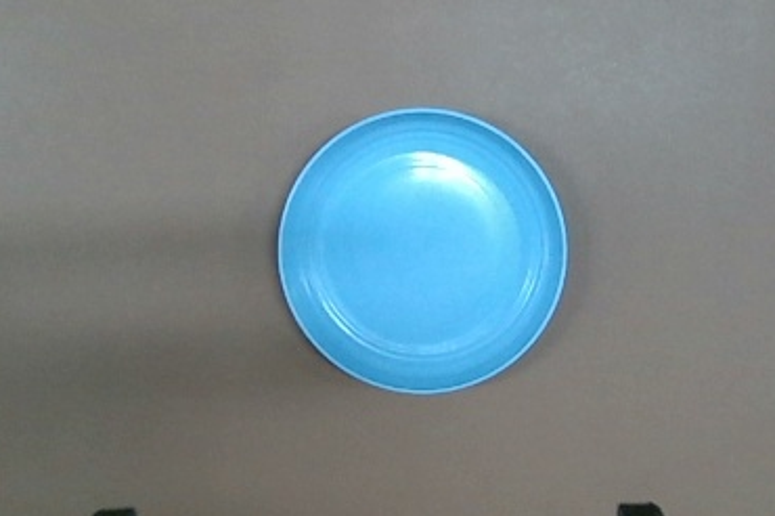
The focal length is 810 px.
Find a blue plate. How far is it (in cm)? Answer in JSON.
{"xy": [422, 223], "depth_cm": 56.9}
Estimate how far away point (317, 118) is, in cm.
56.9
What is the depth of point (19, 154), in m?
0.573
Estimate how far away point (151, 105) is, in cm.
56.9
